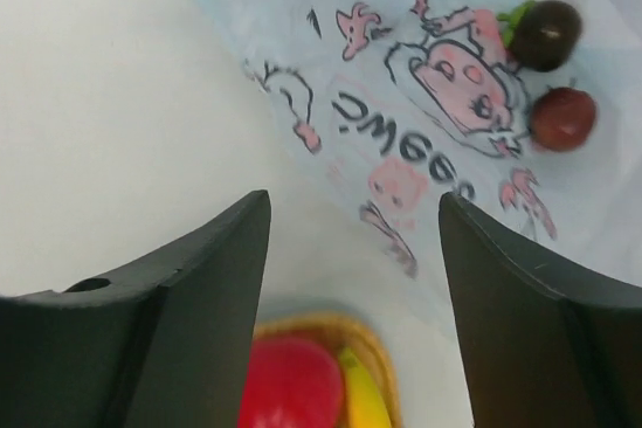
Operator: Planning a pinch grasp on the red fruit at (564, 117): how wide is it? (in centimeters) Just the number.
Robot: 5.4
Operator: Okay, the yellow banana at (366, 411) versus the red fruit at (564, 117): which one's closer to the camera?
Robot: yellow banana
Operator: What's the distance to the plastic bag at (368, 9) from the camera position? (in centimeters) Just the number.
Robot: 38.8
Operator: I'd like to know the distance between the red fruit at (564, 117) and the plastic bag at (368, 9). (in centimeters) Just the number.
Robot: 19.2
